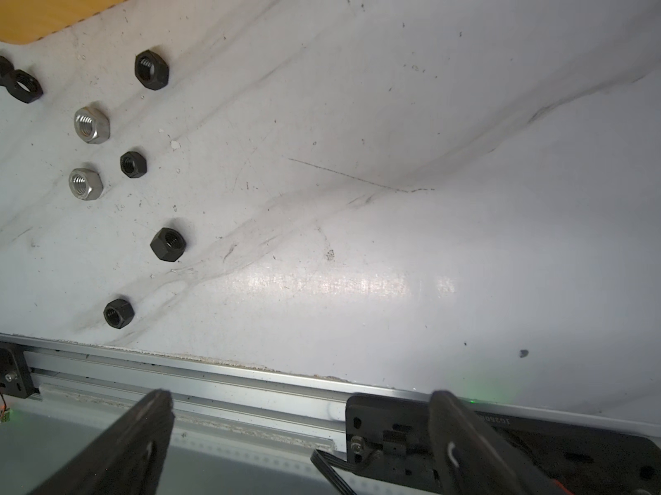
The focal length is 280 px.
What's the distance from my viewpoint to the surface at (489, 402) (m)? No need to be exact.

Around 0.21 m.

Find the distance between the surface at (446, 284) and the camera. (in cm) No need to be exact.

20 cm.

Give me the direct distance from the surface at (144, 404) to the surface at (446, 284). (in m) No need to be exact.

Roughly 0.18 m.

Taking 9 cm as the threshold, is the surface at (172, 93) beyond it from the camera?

yes

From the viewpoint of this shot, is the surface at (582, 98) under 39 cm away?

yes

